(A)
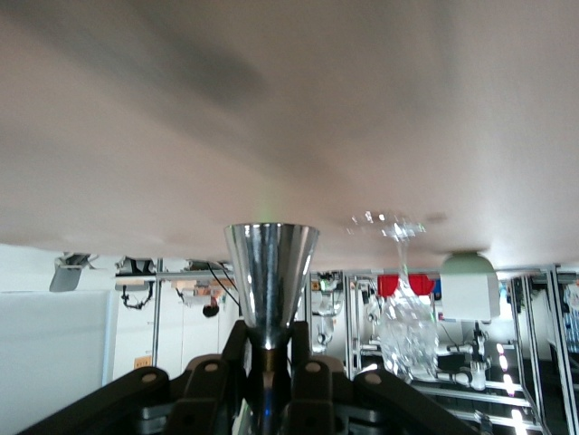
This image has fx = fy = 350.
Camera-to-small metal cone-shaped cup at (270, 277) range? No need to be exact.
It's about 0.14 m away.
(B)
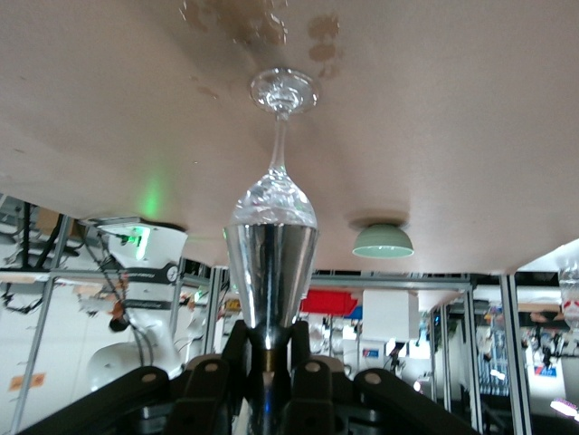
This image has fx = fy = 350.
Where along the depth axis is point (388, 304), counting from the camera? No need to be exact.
It's roughly 2.05 m from the lens.
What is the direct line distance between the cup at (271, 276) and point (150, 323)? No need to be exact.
Straight line: 0.80 m.
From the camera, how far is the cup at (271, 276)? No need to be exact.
0.14 m, roughly.
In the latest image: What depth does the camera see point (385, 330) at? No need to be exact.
2.02 m or so.
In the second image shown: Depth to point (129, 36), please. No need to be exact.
The depth is 0.28 m.
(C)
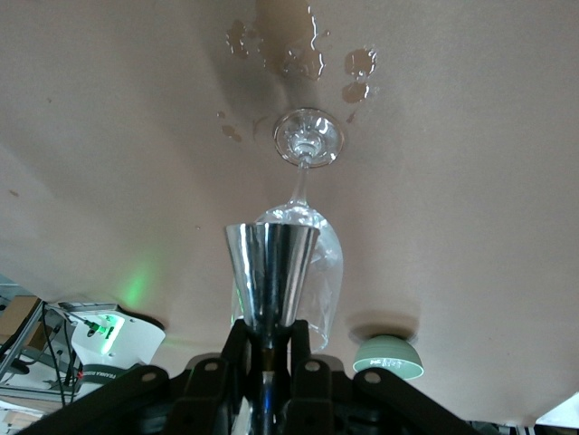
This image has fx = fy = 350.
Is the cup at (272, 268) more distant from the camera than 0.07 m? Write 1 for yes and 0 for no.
1
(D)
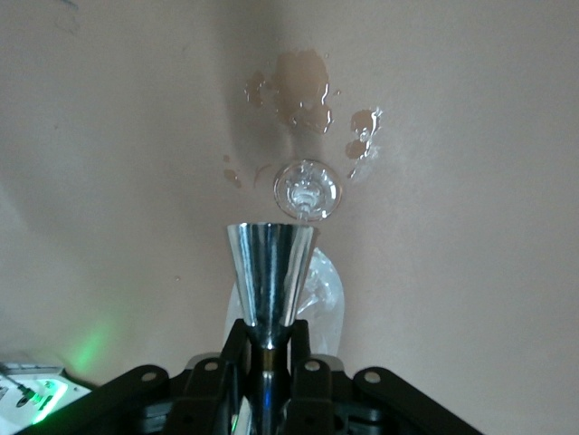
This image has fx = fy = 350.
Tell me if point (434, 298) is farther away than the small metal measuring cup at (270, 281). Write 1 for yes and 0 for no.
1
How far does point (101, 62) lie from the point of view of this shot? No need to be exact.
0.30 m, roughly.
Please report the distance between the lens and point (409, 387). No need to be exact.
Its depth is about 0.11 m.
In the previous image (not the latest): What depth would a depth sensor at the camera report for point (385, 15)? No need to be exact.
About 0.25 m from the camera.
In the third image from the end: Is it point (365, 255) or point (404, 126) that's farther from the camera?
Looks like point (365, 255).
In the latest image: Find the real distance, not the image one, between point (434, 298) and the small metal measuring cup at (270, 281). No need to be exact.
approx 0.33 m
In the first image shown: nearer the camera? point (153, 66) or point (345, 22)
Point (345, 22) is nearer.
